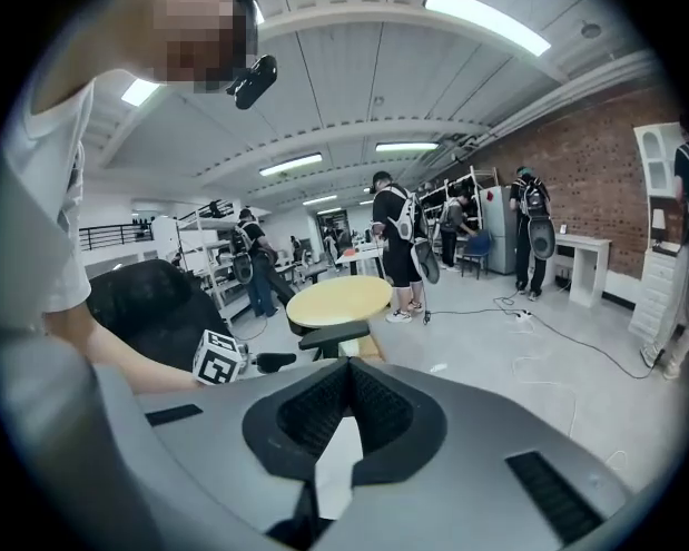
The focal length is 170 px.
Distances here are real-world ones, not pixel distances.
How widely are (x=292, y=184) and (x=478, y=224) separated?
4.585m

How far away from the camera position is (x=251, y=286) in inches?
102.14

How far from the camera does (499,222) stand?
2095 millimetres

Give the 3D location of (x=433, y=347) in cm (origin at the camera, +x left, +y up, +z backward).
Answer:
(-77.9, -63.8, -130.1)

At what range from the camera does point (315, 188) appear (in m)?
4.744

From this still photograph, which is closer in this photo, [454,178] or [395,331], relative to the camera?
[395,331]

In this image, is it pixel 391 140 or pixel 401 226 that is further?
pixel 391 140

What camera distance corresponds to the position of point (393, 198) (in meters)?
1.372

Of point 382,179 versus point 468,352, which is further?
point 382,179

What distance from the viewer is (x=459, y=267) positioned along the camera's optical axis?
316.3 centimetres

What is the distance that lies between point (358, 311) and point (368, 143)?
3650mm

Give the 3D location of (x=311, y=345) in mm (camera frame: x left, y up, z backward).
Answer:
(111, -233, -528)

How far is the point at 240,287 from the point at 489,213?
5728 millimetres

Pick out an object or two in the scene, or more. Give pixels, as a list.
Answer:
- cushion (342, 455)

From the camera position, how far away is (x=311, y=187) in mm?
4730

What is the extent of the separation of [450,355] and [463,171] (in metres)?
4.358

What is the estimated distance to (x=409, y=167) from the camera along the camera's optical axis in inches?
169.24

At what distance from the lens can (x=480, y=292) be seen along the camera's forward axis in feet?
6.497
